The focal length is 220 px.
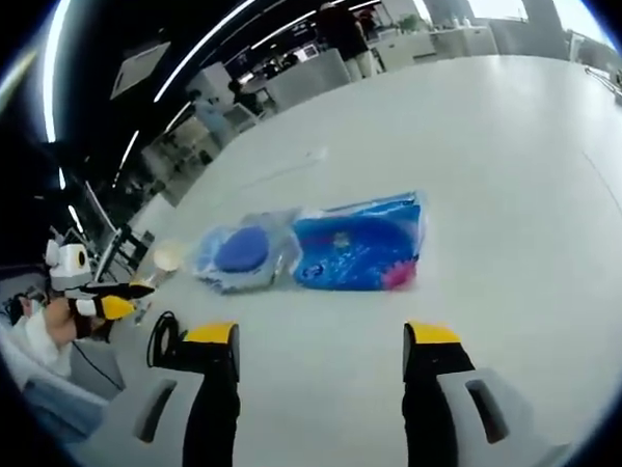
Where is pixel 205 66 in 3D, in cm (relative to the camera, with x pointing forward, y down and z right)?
(363.8, -393.7, -257.7)

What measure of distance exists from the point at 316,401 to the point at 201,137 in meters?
5.24

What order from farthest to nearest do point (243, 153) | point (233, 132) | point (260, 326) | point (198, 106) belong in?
point (233, 132), point (198, 106), point (243, 153), point (260, 326)

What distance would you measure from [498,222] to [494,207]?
0.02 m

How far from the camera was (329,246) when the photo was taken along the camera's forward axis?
227 millimetres

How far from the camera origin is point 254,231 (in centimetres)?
31.7

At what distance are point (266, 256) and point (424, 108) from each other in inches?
15.69

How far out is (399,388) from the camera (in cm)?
12.0

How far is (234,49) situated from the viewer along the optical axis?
3572mm

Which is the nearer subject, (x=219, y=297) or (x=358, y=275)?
(x=358, y=275)

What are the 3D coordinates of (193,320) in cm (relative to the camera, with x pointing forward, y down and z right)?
(28.5, 13.5, -18.1)

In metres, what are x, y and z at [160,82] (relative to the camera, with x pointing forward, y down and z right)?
(3.164, -3.359, -3.453)

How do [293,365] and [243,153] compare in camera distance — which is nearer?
[293,365]

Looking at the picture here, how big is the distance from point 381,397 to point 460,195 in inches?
8.15

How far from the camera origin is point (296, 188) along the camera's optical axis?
36.7cm

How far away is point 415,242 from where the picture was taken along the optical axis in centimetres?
17.1

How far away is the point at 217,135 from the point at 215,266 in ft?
12.26

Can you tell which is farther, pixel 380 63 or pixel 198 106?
pixel 198 106

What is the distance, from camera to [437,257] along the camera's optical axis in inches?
6.69

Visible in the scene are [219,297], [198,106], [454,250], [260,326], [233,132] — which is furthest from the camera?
[233,132]

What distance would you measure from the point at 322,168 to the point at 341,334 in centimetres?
27.7

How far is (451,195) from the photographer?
19.9 centimetres

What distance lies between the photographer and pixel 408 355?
0.257 ft
